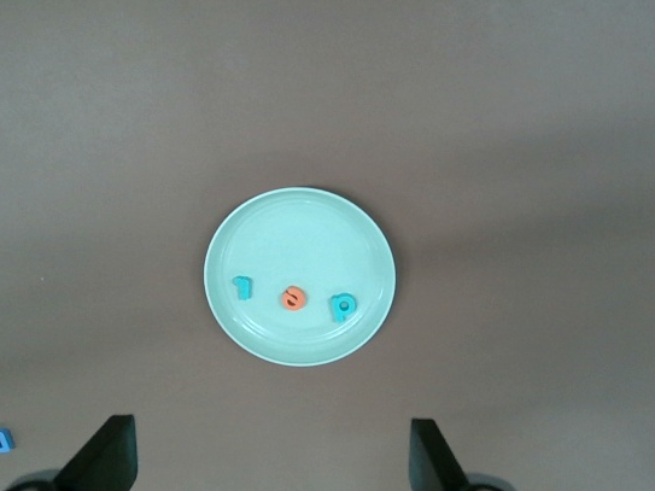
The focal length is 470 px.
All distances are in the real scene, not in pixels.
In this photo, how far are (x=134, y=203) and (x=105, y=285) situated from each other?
10.3 centimetres

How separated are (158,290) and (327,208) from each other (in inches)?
8.27

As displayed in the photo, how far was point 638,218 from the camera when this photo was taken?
0.49 metres

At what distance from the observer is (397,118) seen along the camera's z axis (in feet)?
1.50

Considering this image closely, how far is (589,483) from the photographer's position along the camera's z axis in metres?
0.58

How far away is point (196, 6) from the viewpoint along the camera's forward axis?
0.43 metres

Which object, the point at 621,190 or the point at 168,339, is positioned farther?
the point at 168,339

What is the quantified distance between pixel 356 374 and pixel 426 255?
16.3 cm

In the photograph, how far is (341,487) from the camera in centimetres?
59.0

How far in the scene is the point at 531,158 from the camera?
46.9 centimetres

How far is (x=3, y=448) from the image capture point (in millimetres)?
565

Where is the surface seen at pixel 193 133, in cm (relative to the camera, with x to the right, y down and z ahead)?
(-13.3, -11.1, 46.1)

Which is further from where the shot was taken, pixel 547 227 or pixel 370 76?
pixel 547 227

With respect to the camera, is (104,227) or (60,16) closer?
(60,16)

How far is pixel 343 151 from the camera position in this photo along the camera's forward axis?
467 millimetres

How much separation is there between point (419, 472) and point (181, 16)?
436 mm

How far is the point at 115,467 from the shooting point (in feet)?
0.42

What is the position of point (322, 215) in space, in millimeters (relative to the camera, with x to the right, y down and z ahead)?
(-5, -31, 482)

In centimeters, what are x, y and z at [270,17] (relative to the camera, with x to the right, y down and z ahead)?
(-5.2, -20.9, 43.1)

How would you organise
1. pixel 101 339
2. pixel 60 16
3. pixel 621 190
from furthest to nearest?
pixel 101 339 > pixel 621 190 > pixel 60 16

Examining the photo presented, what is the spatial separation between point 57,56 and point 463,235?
0.44 m

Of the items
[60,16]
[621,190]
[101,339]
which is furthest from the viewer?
[101,339]

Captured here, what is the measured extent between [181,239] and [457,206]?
29.1 cm
